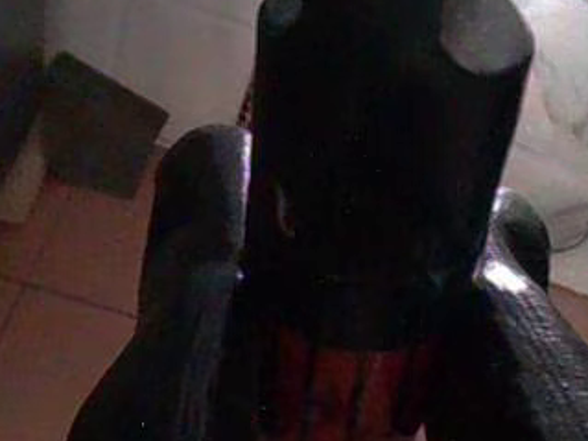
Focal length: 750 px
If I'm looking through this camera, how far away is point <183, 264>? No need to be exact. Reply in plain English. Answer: The camera sees point <183, 264> at a depth of 8 centimetres.
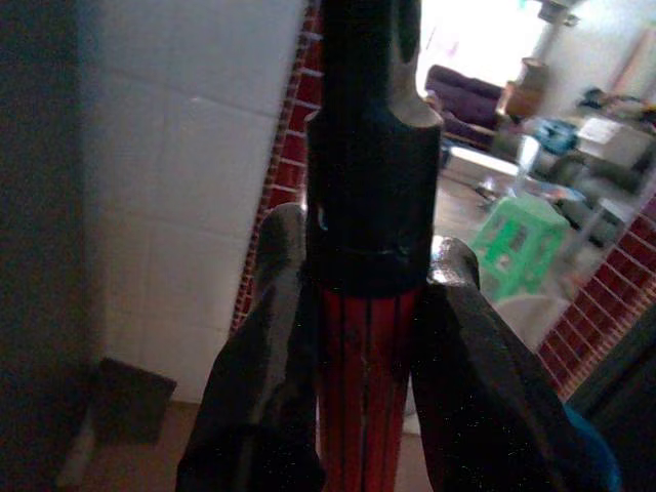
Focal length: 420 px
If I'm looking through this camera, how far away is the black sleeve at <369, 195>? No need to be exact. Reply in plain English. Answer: The camera sees the black sleeve at <369, 195> at a depth of 6 centimetres.
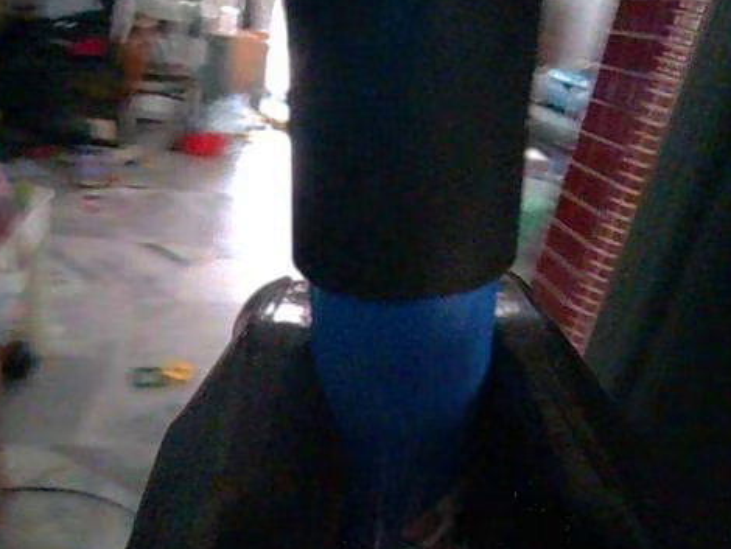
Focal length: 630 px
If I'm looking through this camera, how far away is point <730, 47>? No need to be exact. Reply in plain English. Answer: The camera sees point <730, 47> at a depth of 77 centimetres.
